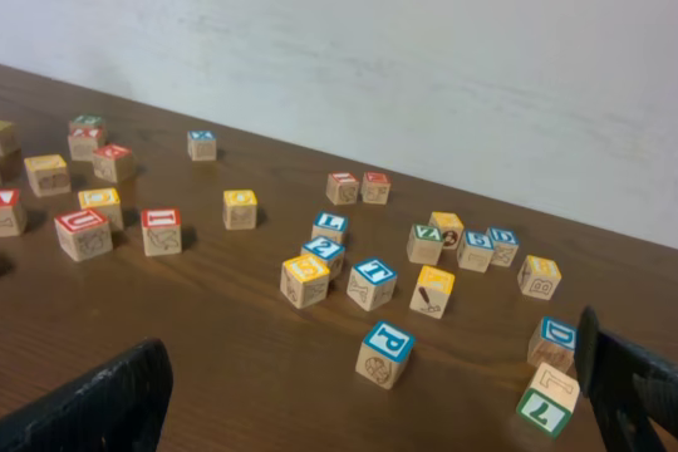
Input: If a tape measure were stretched from the yellow block at (436, 278) to the green-edged block at (541, 412), which way would it unroll in the image, left or right?
Output: right
Input: Which of the green-edged block at (541, 412) or the yellow block at (436, 278) survives longer if the picture is cropped upward from its bottom?
Output: the yellow block
Input: Filling the blank in 'the yellow block at (436, 278) is to the ___ of the green-edged block at (541, 412)', which word makes it false, left or right?
Output: right
Input: If you read the image row by row starting at the top edge, which of the green-edged block at (541, 412) or the yellow block at (436, 278) comes up first?
Output: the yellow block
